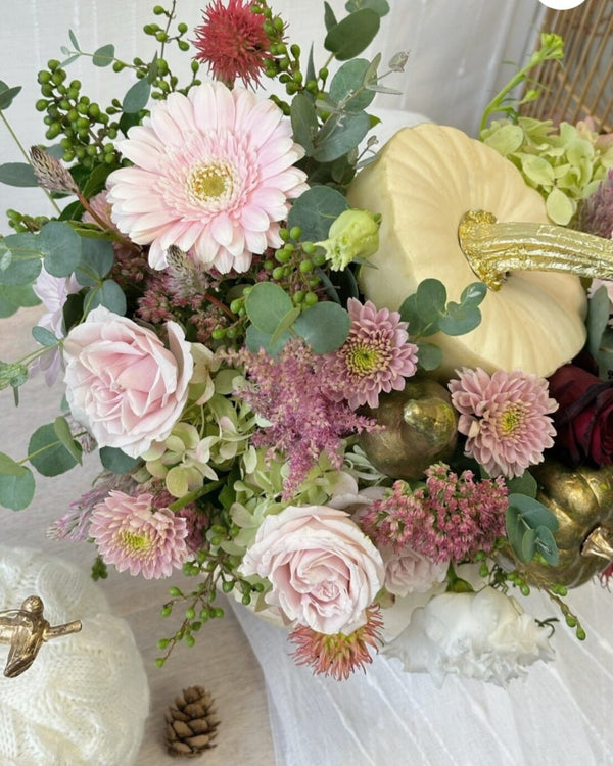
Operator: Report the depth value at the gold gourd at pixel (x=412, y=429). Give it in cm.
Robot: roughly 56.3cm
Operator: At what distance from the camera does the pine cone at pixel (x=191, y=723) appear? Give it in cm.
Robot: roughly 71.5cm
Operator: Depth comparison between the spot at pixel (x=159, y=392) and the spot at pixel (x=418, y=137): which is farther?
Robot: the spot at pixel (x=418, y=137)
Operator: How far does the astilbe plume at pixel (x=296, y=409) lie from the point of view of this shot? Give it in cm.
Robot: roughly 54.7cm
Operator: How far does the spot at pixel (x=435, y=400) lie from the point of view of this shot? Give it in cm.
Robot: roughly 56.9cm
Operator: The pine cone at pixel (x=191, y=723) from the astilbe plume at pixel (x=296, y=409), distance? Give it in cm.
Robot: roughly 26.5cm
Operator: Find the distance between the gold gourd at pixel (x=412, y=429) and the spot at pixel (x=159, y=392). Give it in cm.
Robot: roughly 12.1cm
